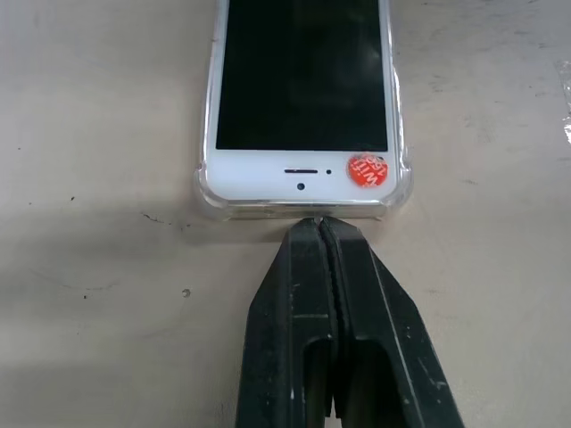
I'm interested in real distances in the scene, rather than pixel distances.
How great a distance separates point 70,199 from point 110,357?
49 mm

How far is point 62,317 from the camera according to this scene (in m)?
0.096

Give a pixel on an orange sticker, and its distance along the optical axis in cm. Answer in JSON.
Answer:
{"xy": [368, 170], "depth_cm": 10.1}

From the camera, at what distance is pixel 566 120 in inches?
4.38

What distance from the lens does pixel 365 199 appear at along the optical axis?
98mm

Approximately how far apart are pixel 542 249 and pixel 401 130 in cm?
5.2

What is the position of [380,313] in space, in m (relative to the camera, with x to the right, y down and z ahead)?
(0.017, 0.017, 0.061)

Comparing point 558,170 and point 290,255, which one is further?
point 558,170

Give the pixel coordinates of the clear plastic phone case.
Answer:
[201, 191]

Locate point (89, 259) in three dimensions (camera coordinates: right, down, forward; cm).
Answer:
(-5.7, 1.3, 10.1)

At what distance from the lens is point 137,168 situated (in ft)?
0.359

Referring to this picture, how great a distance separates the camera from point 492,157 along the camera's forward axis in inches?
4.25

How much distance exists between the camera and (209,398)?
86 millimetres

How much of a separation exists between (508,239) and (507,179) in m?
0.019

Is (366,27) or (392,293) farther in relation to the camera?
(366,27)

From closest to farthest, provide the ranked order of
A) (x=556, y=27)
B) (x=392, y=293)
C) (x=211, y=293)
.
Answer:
(x=392, y=293), (x=211, y=293), (x=556, y=27)

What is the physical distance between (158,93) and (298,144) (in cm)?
5.2

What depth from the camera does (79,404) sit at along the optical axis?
0.288ft

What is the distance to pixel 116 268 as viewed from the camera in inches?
3.94
